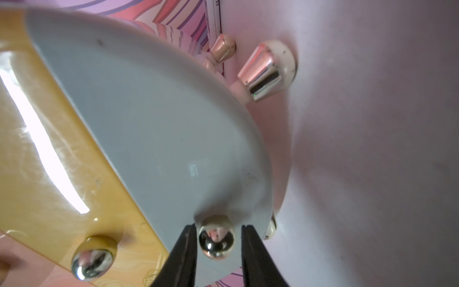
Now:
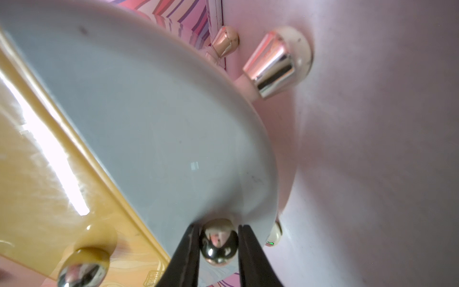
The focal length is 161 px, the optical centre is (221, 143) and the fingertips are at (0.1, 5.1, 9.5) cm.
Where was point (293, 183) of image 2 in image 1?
[288, 182]
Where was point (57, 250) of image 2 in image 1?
[69, 238]
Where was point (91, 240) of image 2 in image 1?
[100, 228]
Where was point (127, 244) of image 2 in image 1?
[133, 232]
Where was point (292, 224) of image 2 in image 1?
[286, 219]
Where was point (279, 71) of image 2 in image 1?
[268, 77]
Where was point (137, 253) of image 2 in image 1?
[141, 241]
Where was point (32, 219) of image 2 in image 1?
[50, 207]
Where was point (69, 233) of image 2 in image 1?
[82, 221]
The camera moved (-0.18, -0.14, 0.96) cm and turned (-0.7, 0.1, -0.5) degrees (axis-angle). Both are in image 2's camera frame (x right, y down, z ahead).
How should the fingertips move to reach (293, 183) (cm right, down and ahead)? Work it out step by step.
Same point in image 1: (288, 182)
Lens distortion: small
Corrected for the turn = (288, 182) rotated by (0.7, -0.1, 0.5) degrees = (287, 180)
Disparity in x = 287 - 293 = -6 px, too small to triangulate
Estimated depth ≈ 12.5 cm
Right of the camera ≈ 5.6 cm
Down from the camera ≈ 2.9 cm
Offset = (right, down, depth) - fingertips = (5.6, 2.9, 12.5) - (0.1, 5.1, 9.5) = (5.5, -2.2, 3.0) cm
Between the fingers? no
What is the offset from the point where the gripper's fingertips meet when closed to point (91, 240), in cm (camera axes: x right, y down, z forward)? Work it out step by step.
Same point in image 1: (100, 228)
Lens distortion: small, but non-square pixels can throw off triangulation
Estimated depth ≈ 9.6 cm
Right of the camera ≈ -7.8 cm
Down from the camera ≈ 5.4 cm
Offset = (right, down, depth) - fingertips = (-7.8, 5.4, 9.6) - (0.1, 5.1, 9.5) = (-7.9, 0.3, 0.1) cm
Between the fingers? no
